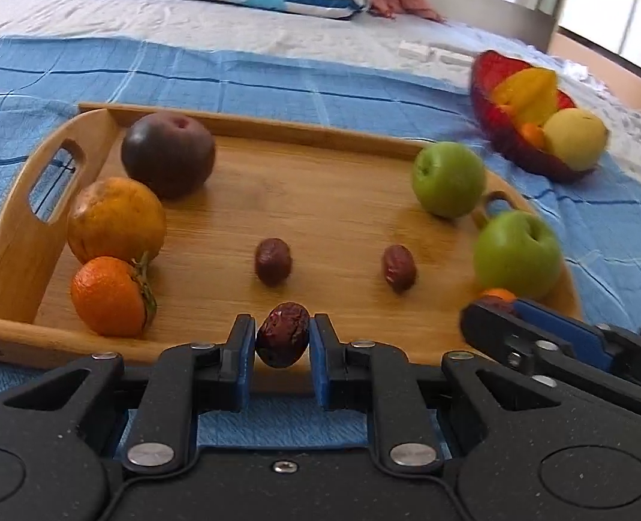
- depth to point (471, 429): 78 mm.
- point (283, 247) depth from viewpoint: 253 mm.
- point (328, 49) distance from point (55, 143): 597 mm.
- farther object (point (14, 135) | point (55, 143)): Point (14, 135).
- greater camera distance (point (328, 49), point (498, 89)): Point (328, 49).
- real distance point (562, 197) to point (471, 429): 466 mm.
